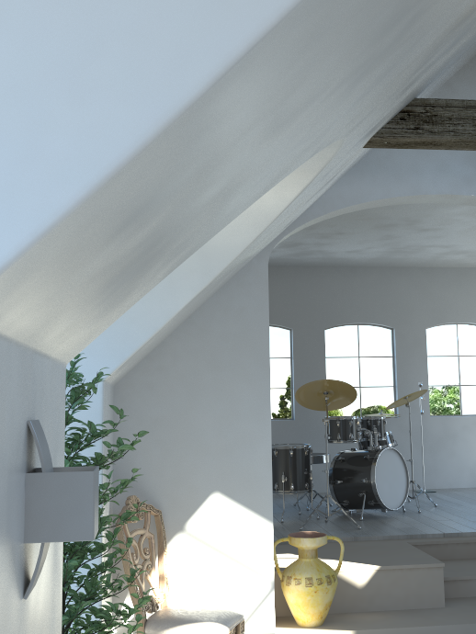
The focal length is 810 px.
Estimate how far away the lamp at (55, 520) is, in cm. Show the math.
Edges: (30, 419), (25, 599)
Physical span ≈ 35.2 cm
Span in the image = √((30 - 25)² + (599 - 419)²) = 180 px
Distance from the camera = focal length × physical span / span in the image = 810 × 35.2 / 180 = 158.4 cm
